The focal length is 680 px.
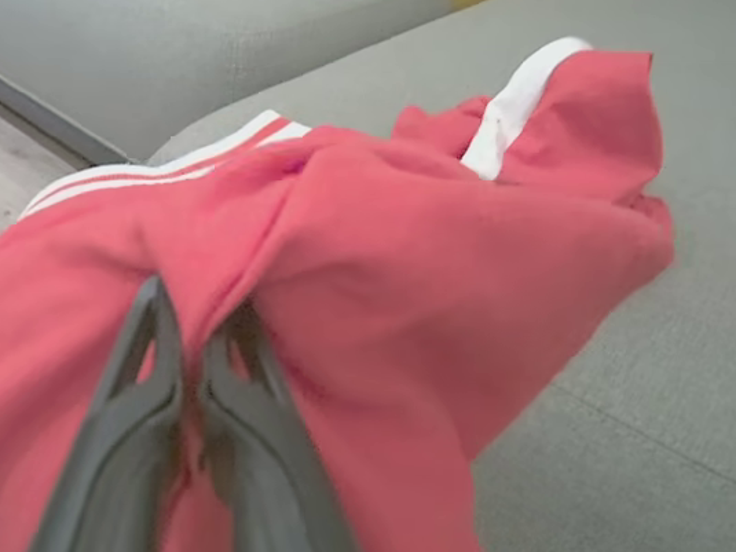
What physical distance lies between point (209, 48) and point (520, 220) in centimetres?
75.8

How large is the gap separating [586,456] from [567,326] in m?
0.307

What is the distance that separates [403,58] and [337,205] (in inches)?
25.28

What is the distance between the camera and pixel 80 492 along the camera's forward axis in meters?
0.068

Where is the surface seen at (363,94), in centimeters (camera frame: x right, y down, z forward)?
(-0.4, -16.7, 62.3)

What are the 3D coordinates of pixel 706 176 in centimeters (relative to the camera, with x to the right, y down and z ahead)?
(25.9, -8.0, 58.9)

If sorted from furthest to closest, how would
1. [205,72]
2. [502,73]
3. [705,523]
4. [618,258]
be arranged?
[205,72] → [502,73] → [705,523] → [618,258]

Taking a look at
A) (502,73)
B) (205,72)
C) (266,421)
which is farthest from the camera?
(205,72)

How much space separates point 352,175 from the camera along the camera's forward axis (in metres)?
0.109

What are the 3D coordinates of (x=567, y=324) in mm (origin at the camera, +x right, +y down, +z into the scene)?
(33, 8, 129)

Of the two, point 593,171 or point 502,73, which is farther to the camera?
point 502,73

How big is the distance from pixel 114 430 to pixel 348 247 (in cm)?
4.5

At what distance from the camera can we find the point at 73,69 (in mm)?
929

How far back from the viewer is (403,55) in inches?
28.21

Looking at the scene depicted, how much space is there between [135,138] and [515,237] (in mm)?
873

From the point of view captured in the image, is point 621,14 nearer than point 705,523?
No

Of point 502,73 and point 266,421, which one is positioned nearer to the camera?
point 266,421

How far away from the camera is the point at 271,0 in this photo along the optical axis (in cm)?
84.5

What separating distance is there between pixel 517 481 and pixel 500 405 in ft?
1.045

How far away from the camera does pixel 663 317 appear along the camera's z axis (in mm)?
446

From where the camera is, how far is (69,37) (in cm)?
90.6

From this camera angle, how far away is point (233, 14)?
2.658 ft

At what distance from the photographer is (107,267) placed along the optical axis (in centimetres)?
10.9
